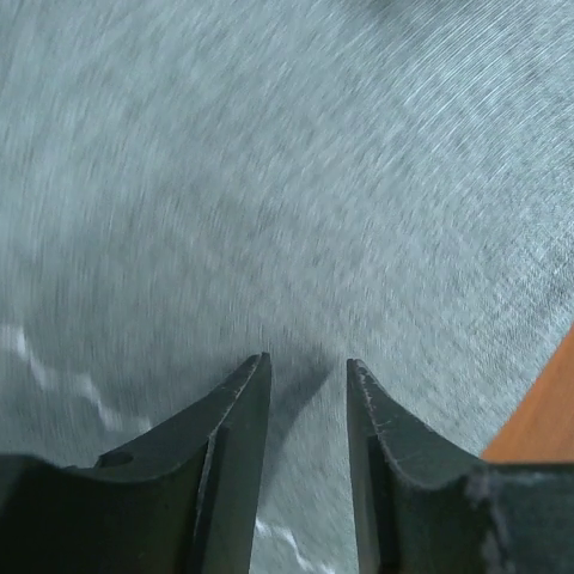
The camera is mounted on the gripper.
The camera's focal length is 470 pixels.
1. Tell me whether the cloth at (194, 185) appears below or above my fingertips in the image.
Above.
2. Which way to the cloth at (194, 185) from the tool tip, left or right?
Left.
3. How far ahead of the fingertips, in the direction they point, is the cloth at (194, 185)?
About 1.4 in.
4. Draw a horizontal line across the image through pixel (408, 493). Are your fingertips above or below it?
Above.
